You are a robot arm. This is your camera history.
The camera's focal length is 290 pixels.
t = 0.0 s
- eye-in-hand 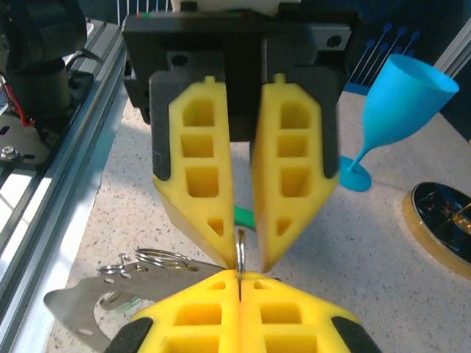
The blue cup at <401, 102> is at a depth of 31.5 cm.
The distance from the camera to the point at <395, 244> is 36.0 cm.
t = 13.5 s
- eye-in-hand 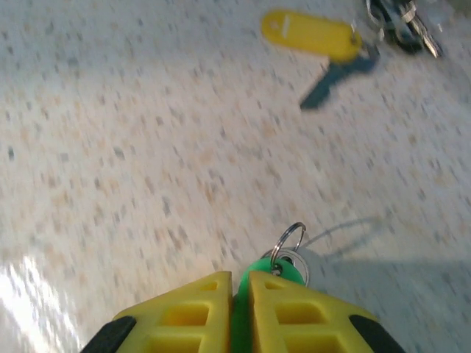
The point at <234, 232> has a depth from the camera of 10.3 cm.
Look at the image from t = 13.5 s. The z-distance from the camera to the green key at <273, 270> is 9.4 cm.
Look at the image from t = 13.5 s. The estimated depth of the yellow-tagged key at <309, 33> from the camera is 13.7 cm.
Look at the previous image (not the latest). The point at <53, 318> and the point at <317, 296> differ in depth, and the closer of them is the point at <53, 318>.
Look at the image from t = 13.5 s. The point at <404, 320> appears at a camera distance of 9.9 cm.
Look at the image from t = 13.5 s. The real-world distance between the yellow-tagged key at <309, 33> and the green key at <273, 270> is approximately 11.2 cm.
